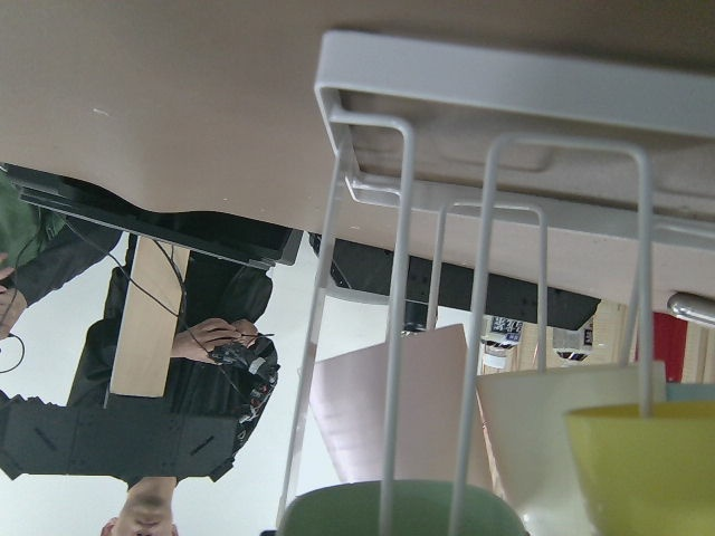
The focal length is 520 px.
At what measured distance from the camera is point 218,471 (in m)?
1.050

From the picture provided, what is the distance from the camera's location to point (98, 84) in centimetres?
19.0

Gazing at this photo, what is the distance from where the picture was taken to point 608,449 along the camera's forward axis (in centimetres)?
11.7

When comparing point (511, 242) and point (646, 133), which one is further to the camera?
point (511, 242)

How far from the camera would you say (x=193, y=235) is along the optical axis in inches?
19.26

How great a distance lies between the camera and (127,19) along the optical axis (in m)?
0.138

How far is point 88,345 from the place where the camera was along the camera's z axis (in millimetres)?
1382

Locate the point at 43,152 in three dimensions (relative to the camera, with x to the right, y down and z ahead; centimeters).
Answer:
(-19.7, -7.5, 32.5)

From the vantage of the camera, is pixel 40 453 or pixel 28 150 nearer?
pixel 28 150

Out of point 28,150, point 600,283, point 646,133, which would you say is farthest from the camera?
point 600,283

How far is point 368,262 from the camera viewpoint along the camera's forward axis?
524 mm

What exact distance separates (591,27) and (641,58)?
0.018m

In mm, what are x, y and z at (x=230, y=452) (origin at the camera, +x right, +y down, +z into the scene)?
(-259, 369, 1056)

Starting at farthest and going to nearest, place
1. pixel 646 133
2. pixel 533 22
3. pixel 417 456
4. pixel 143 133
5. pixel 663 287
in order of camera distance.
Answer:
pixel 663 287 → pixel 143 133 → pixel 417 456 → pixel 646 133 → pixel 533 22

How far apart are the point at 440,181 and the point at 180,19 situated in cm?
14.1

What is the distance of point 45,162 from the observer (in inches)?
14.02

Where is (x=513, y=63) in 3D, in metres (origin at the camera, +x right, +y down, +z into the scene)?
(0.036, -0.049, 0.121)

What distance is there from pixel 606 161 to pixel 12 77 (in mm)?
223

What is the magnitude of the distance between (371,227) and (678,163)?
0.828 feet

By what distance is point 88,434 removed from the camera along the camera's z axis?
0.945 metres

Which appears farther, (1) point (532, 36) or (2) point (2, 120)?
(2) point (2, 120)

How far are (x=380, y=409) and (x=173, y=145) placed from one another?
16.5 centimetres

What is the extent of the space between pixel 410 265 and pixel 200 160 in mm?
303
